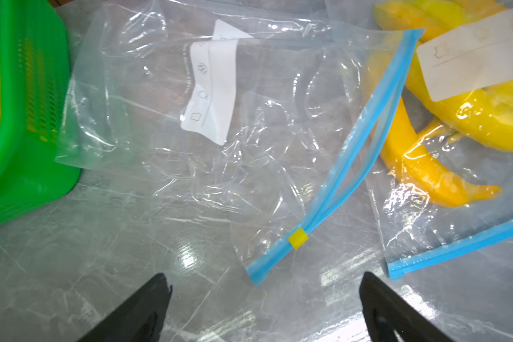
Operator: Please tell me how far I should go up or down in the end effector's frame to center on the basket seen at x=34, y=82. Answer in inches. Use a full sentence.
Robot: The TCP, moving up or down in the gripper frame to center on the basket seen at x=34, y=82, needs to go 2.9 in up.
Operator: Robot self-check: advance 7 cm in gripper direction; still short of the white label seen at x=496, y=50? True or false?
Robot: True.
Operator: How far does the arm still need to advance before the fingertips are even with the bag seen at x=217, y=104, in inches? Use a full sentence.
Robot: In the gripper's forward direction, the gap from the tips to the bag seen at x=217, y=104 measures 6.5 in.
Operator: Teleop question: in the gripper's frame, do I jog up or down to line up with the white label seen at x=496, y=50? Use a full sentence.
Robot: To aim directly at the white label seen at x=496, y=50, the end effector must shift, in its own frame, up.
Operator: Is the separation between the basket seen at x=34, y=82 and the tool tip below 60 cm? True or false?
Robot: True.
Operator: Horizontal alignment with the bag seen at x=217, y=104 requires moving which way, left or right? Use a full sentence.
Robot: To bring the tool in line with the bag seen at x=217, y=104, nudge it left.
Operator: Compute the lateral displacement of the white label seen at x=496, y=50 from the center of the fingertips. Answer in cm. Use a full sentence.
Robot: Measured sideways from the fingers, the position of the white label seen at x=496, y=50 is 18.7 cm to the right.
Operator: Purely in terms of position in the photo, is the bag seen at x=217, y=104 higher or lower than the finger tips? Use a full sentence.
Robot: The bag seen at x=217, y=104 is higher in the photo.
